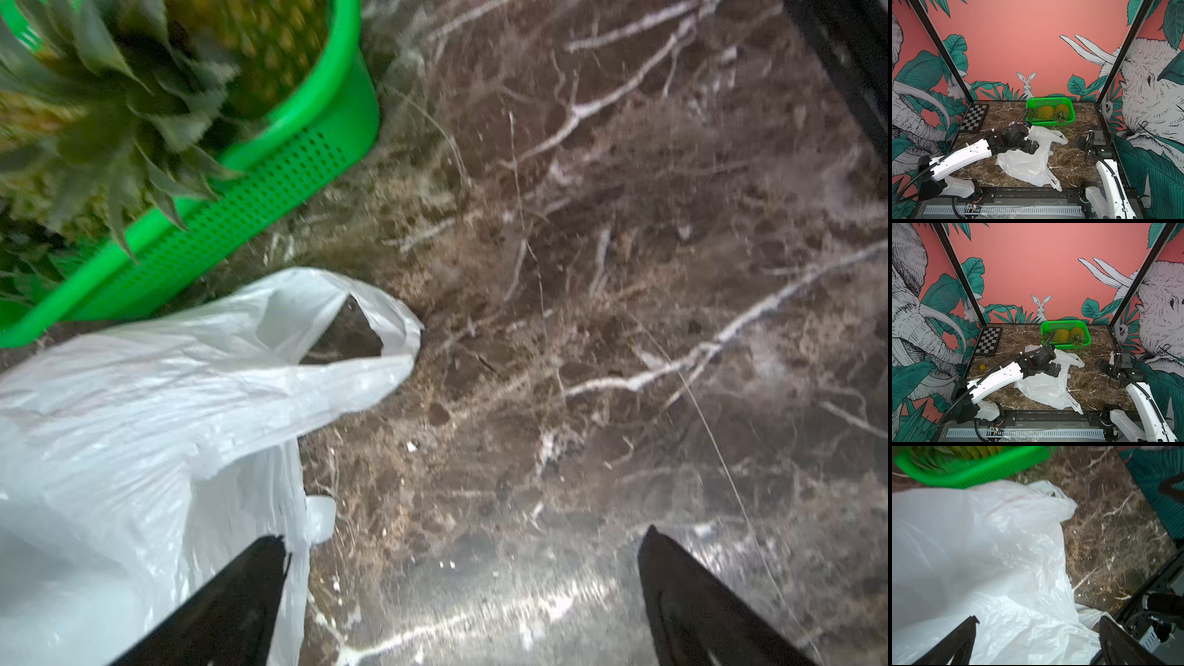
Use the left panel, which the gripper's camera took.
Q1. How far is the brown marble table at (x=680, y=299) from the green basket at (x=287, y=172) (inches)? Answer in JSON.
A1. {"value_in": 10.7}

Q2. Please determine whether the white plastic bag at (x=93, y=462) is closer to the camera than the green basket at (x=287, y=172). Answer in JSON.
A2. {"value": true}

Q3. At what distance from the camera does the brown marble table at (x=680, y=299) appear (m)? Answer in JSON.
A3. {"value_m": 0.222}

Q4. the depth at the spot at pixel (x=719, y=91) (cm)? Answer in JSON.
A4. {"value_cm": 22.7}

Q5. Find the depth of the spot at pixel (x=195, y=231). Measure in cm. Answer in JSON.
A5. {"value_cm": 28.4}

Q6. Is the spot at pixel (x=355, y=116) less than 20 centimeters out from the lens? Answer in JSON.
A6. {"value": false}

